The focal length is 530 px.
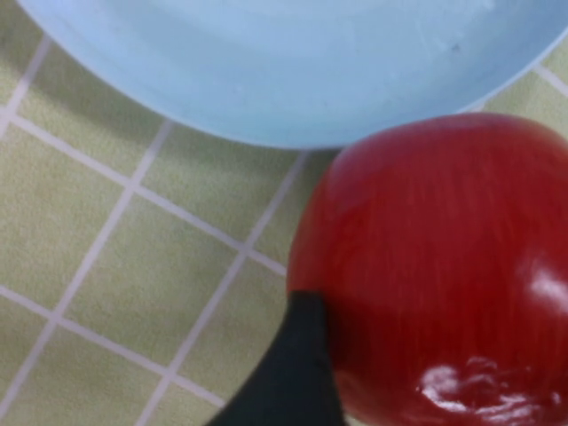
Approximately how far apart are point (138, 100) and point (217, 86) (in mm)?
23

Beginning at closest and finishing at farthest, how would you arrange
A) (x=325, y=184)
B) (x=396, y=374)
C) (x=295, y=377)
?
(x=295, y=377)
(x=396, y=374)
(x=325, y=184)

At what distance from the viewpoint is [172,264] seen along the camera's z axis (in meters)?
0.166

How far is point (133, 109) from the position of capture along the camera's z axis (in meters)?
0.157

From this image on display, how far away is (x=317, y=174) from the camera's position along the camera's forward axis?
0.165 m

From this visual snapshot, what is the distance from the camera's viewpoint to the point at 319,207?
0.118 meters

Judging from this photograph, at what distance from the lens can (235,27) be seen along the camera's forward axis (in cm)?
15.2

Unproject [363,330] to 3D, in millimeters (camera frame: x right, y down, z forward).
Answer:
(15, 21, 100)

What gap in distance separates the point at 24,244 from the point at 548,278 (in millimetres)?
140

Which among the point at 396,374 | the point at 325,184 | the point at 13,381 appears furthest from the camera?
the point at 13,381

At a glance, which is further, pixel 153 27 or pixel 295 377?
pixel 153 27

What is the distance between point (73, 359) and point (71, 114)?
0.076 m

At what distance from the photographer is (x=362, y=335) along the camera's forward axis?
100 millimetres

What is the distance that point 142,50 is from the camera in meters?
0.145

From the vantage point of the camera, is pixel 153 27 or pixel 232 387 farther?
pixel 232 387

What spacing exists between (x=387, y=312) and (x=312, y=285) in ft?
0.063

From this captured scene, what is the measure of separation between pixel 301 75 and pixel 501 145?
6.8 cm

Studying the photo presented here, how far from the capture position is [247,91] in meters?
0.152

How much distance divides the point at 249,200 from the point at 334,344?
7.0 cm

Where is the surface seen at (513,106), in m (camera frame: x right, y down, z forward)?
(0.072, -0.036, 0.168)

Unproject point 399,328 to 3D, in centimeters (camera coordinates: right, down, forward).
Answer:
(2.1, 1.9, 9.6)

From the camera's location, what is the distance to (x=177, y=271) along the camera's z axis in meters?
0.167

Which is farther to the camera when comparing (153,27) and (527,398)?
(153,27)
